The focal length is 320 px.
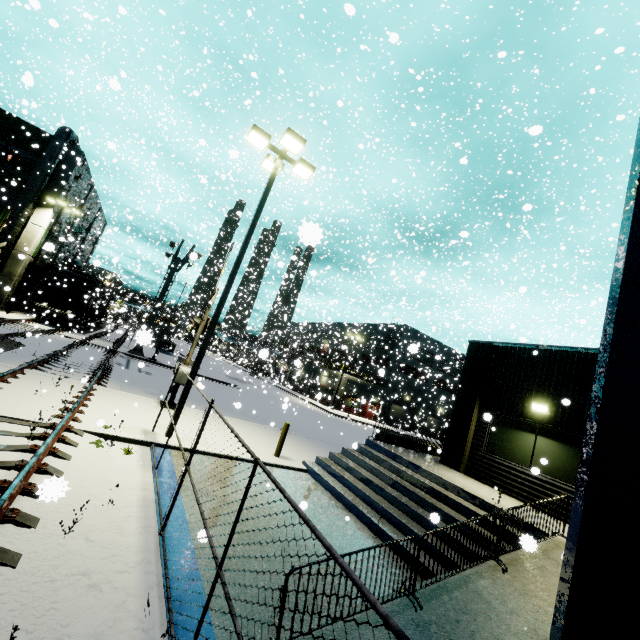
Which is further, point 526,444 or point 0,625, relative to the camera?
point 526,444

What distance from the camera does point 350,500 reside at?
8.77 m

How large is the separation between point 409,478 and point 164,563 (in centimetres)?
745

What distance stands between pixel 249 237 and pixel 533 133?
8.15 metres

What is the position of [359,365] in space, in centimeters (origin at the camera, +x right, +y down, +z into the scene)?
(665, 766, 5384)

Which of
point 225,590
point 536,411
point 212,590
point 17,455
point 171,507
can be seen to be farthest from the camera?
point 536,411

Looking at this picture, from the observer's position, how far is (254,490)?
25.8 feet

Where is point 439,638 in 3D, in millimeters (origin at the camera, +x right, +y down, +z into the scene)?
(1511, 4028, 4047)

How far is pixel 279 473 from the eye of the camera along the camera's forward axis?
9.77 meters

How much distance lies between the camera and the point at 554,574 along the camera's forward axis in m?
5.62

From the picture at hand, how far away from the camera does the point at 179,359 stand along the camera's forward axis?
13055 mm

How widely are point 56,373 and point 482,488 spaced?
1584 centimetres

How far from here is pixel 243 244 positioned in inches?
406

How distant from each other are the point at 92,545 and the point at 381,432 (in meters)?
10.2

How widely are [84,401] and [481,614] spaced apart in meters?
11.1

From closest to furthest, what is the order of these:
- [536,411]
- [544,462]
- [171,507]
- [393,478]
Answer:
[171,507] → [544,462] → [393,478] → [536,411]

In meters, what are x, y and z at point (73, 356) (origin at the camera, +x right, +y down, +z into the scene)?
(-13.32, 1.97, 17.30)

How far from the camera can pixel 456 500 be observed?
8398 millimetres

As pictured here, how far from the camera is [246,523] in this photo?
6.20m

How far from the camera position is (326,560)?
3818mm

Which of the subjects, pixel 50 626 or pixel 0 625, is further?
pixel 50 626

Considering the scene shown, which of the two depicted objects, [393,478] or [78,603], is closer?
[78,603]

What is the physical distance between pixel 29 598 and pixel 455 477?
10.5 m
